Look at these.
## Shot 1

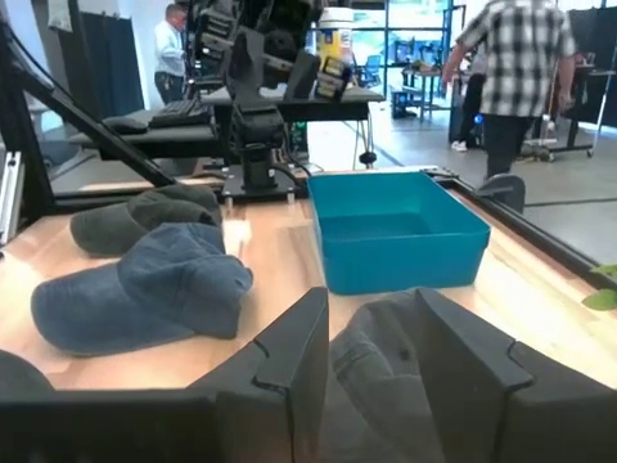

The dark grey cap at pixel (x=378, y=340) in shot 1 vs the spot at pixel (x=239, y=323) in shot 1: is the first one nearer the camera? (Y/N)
Y
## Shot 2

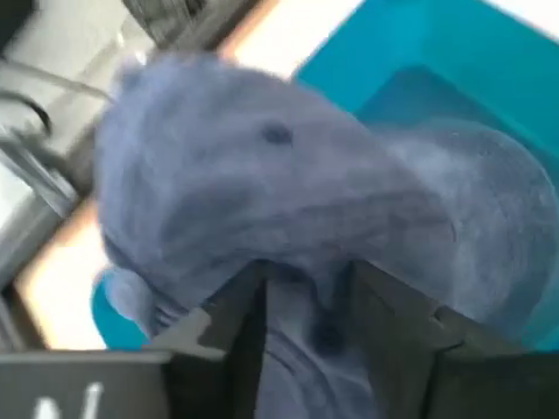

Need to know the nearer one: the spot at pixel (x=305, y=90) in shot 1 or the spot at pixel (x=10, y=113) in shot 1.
the spot at pixel (x=305, y=90) in shot 1
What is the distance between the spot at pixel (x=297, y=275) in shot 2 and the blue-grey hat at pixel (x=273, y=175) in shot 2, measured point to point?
around 2.9 cm
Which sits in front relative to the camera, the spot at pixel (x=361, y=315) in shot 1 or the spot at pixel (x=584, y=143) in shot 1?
the spot at pixel (x=361, y=315) in shot 1
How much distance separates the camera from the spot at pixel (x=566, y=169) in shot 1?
around 339.0 cm
